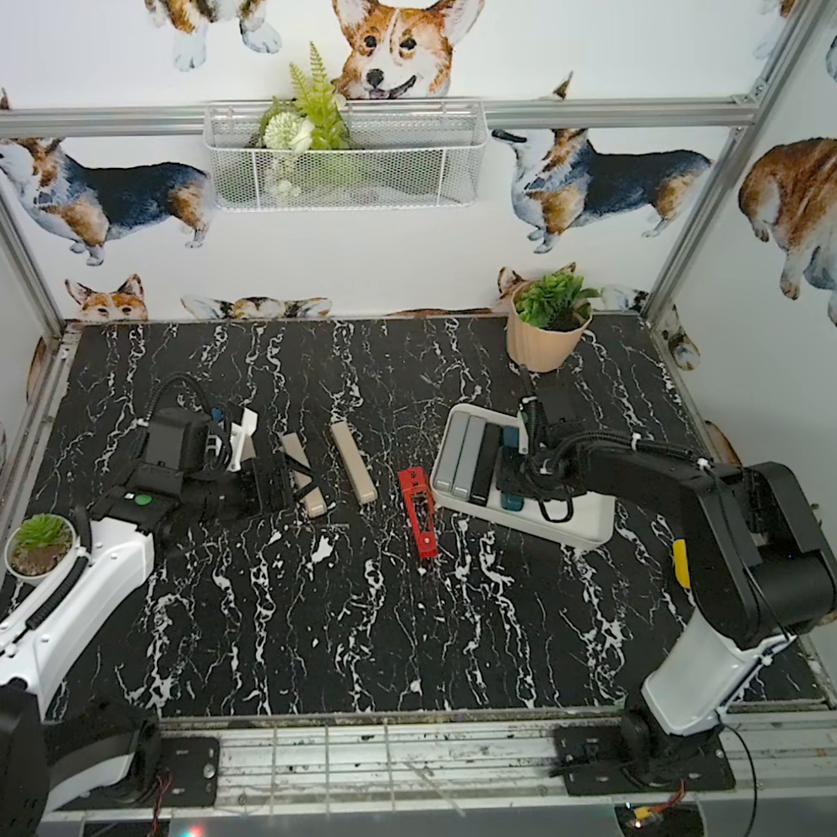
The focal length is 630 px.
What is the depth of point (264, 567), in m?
0.92
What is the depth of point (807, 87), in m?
0.90
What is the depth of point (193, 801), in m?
0.73
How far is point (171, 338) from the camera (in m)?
1.22
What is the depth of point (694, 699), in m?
0.60
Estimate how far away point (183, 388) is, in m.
1.14
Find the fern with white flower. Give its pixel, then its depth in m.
(301, 122), 0.840 m
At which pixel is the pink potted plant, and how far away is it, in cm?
(550, 313), 106.8 cm
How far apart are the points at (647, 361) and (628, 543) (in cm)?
39.1
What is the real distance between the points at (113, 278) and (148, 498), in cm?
68.8
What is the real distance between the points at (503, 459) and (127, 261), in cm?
74.7
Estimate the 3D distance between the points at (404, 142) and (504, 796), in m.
0.88
